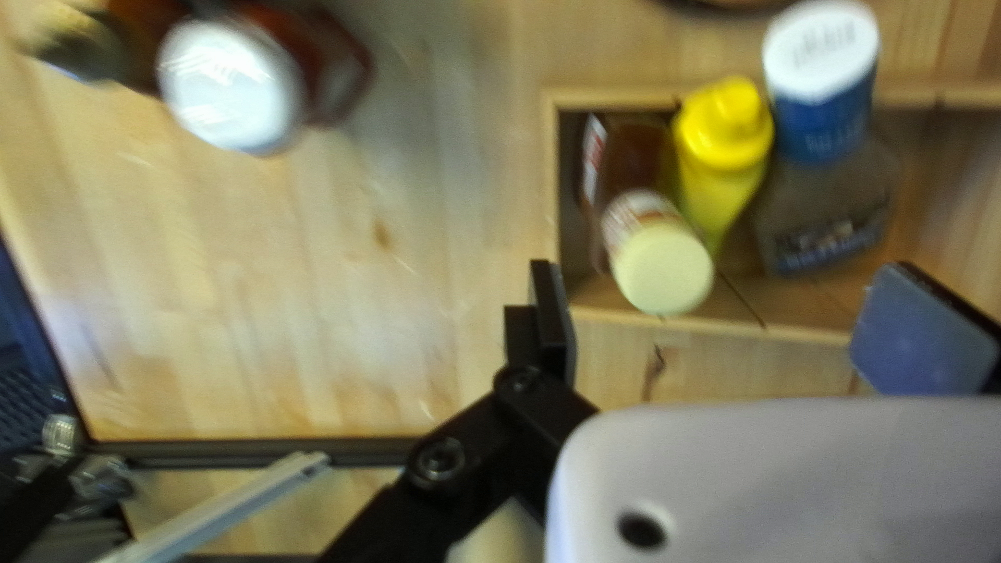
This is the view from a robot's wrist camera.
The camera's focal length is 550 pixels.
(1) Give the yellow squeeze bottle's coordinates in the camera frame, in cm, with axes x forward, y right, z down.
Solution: (23.9, 10.3, -6.2)
